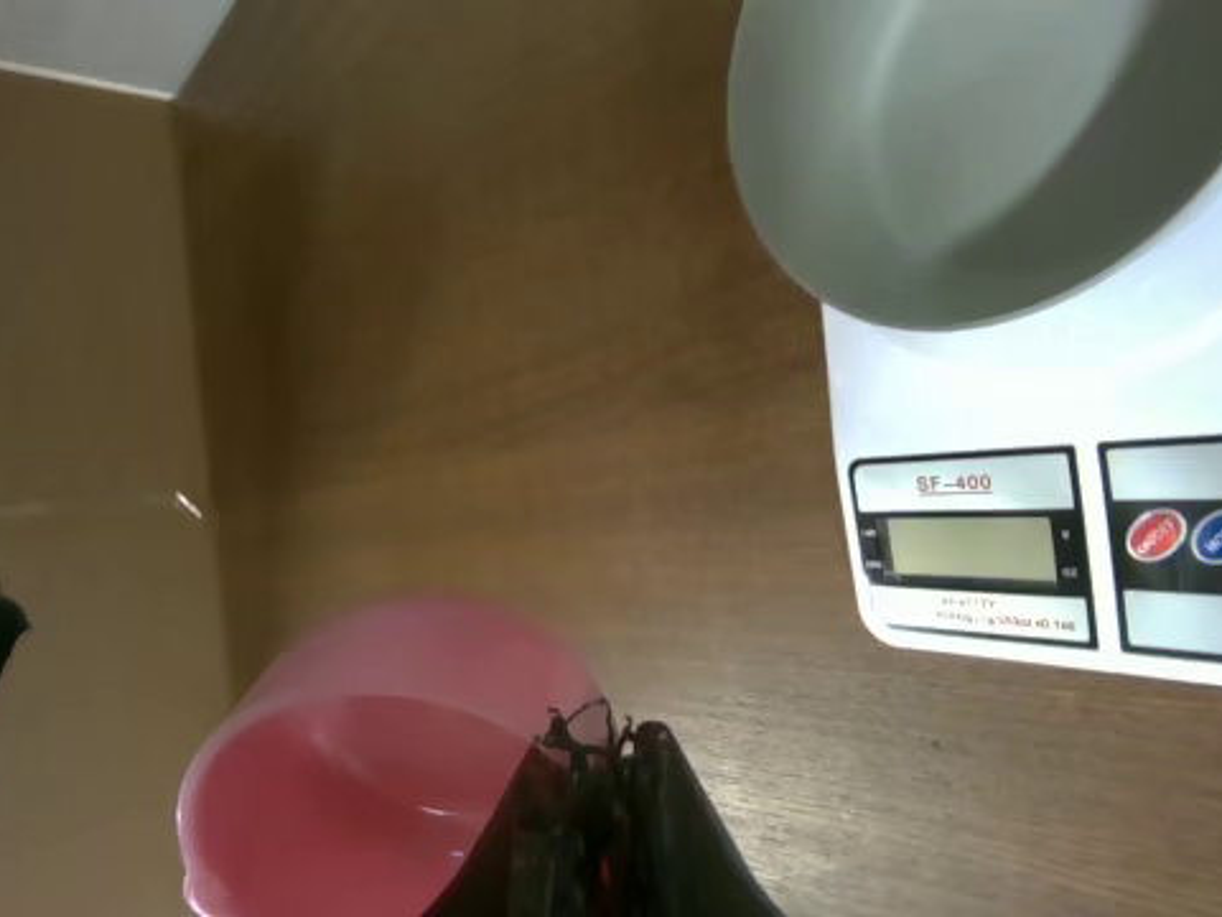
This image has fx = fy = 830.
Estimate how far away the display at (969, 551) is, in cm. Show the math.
Physical size ≈ 4.8 cm
Endpoints: (889, 551), (1055, 551)
Size in pixels = 1055 − 889 = 166 px
Depth = focal length × physical size / size in pixels = 830 × 4.8 / 166 = 24.0 cm
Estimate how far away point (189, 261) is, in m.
0.85
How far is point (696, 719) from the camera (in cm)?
35.6
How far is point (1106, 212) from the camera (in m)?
0.19
